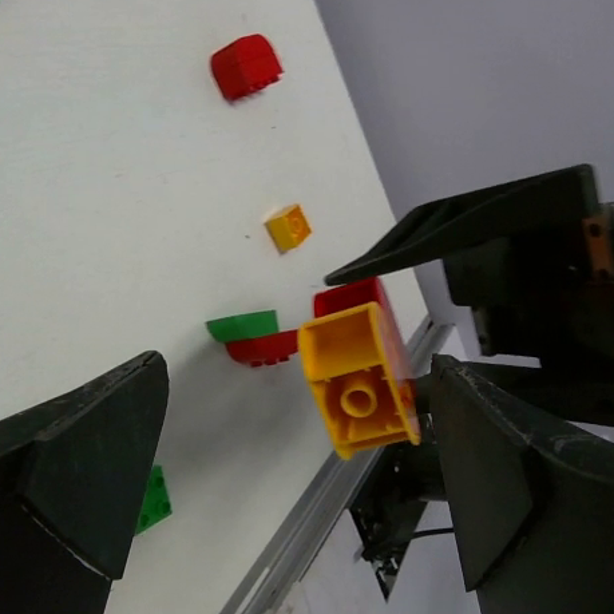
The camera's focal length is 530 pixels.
If the green brick at (258, 324) stays put, does the yellow-orange lego at (349, 348) need a nudge closer to the camera or farther from the camera to meet it?
Options: farther | closer
farther
Hey, the gripper's getting a bit close to the green brick at (258, 324) — which way should it scoot sideways to back off?
Options: left | right
right
From the camera's view, does the gripper sit left or right of the yellow-orange lego at (349, 348)?
Options: right | left
left
